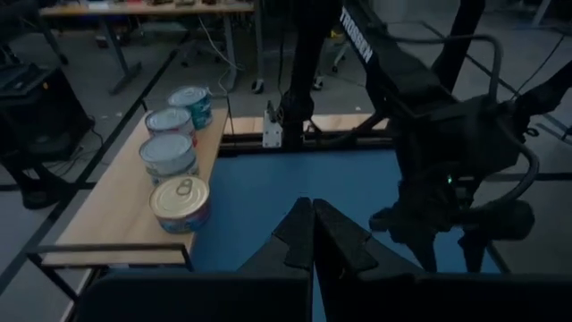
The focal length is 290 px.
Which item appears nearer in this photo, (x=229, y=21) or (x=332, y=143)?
(x=332, y=143)

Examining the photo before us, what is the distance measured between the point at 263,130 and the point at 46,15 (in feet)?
8.919

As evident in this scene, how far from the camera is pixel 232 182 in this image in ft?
2.346

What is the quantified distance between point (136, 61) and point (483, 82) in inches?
155.10

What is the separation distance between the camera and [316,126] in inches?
32.35

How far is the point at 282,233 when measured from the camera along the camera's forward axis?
7.6cm

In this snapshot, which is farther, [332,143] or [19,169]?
[19,169]

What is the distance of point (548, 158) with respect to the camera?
2043mm

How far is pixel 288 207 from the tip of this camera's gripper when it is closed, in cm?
54.6

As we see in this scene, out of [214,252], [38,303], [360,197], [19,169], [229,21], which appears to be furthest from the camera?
[229,21]

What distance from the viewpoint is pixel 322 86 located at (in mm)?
2978

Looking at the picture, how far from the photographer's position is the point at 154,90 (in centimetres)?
290.5

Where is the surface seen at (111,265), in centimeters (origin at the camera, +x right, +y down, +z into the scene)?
(-23.7, 13.6, 38.4)

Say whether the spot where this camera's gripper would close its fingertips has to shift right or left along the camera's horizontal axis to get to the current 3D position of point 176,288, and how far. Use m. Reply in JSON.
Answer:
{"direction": "left", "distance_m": 0.024}

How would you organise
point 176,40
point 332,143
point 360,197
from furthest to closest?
point 176,40, point 332,143, point 360,197

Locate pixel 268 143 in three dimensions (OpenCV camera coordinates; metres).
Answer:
(-0.052, -0.055, 0.791)

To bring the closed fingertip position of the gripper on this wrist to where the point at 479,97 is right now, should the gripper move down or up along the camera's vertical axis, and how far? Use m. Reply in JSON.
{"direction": "up", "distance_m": 0.084}

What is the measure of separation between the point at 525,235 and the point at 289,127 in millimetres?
544

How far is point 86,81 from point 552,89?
375.2cm

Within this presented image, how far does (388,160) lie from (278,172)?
29.3 cm

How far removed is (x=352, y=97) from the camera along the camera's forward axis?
2.796m

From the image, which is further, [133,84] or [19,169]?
[133,84]

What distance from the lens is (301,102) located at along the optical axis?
67.8 centimetres

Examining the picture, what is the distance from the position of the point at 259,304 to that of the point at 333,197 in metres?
0.647

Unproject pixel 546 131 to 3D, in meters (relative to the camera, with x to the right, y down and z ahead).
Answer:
(2.081, -0.254, 2.298)

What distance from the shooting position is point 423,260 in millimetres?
395

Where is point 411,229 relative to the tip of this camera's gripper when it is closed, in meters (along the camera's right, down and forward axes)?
(0.137, 0.059, 0.232)
